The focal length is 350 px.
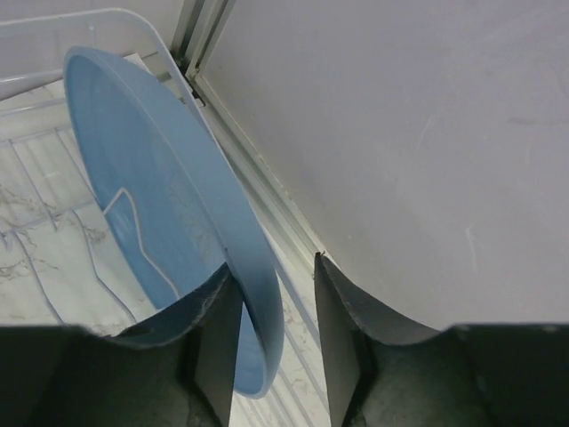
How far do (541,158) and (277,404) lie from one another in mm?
285

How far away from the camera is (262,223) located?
1.161 ft

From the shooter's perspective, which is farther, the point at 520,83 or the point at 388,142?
the point at 388,142

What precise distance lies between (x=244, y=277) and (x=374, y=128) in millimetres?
207

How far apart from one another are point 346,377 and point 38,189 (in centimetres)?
28.3

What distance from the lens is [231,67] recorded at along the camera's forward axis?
0.358 m

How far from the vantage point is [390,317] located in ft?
0.267

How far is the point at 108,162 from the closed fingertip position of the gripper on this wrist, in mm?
164

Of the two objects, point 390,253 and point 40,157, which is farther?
point 390,253

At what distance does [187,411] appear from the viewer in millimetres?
68

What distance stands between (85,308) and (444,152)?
0.296 m

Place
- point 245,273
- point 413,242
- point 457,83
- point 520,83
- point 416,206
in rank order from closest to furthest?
1. point 245,273
2. point 520,83
3. point 457,83
4. point 416,206
5. point 413,242

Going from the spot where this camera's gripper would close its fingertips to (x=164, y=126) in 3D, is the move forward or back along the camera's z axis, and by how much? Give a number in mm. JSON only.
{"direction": "back", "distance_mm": 26}

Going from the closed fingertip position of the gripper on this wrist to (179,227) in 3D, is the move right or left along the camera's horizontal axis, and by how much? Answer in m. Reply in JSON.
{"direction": "left", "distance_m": 0.066}

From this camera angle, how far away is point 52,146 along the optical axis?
278 millimetres

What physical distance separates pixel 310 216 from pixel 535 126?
233 millimetres

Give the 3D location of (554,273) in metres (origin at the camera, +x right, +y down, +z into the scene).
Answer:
(0.201, 0.044, 0.254)

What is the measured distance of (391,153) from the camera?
291 mm

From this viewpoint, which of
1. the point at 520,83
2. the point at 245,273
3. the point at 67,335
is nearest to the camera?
the point at 67,335

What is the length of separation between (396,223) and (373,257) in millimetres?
62

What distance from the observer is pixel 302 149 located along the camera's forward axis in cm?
35.8

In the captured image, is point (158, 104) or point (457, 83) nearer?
point (158, 104)

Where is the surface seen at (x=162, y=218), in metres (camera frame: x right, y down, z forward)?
(-0.082, 0.003, 0.236)

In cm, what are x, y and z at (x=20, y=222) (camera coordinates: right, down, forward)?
(-19.5, 0.6, 25.6)

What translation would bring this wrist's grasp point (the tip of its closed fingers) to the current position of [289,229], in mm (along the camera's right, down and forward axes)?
(9, -5, 221)

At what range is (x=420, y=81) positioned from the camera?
241mm

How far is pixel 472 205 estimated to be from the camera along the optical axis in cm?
26.7
